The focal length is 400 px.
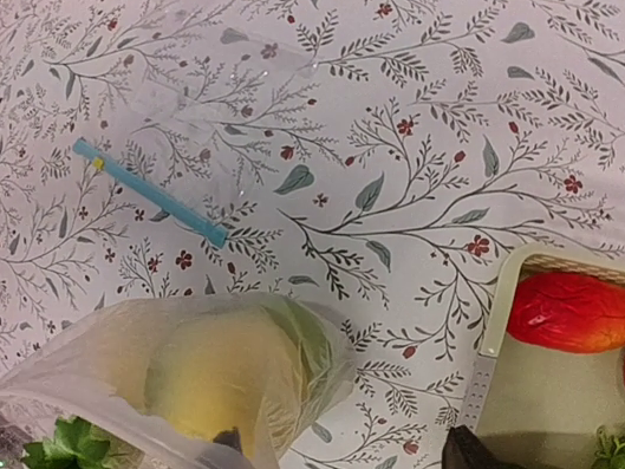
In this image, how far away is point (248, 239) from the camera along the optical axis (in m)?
0.33

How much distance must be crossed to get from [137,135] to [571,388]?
1.463ft

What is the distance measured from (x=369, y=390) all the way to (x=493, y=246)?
14.4cm

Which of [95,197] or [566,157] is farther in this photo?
[95,197]

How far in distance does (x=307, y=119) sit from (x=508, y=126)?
160 millimetres

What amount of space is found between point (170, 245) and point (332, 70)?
0.680 feet

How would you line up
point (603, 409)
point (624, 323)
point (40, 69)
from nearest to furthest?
point (624, 323) → point (603, 409) → point (40, 69)

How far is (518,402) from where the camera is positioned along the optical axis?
257mm

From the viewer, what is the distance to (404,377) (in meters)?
0.29

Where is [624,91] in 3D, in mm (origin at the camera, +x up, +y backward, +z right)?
(121, -249, 256)

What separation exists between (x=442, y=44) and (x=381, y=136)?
97mm

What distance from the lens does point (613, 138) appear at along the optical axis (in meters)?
0.25

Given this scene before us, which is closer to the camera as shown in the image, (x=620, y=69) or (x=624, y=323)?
(x=624, y=323)

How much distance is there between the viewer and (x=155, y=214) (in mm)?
356

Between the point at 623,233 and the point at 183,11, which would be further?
the point at 183,11

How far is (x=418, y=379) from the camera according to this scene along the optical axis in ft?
0.93

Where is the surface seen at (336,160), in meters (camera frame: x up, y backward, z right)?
(0.058, -0.312, 0.018)

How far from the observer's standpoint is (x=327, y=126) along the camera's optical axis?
1.038 ft

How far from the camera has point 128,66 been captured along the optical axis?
0.38 m

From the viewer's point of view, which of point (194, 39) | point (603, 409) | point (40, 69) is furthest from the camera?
point (40, 69)

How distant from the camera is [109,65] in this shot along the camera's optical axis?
15.51 inches

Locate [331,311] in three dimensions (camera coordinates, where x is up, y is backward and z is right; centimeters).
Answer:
(-5.9, -30.5, 1.4)

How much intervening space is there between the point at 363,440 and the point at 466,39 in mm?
336
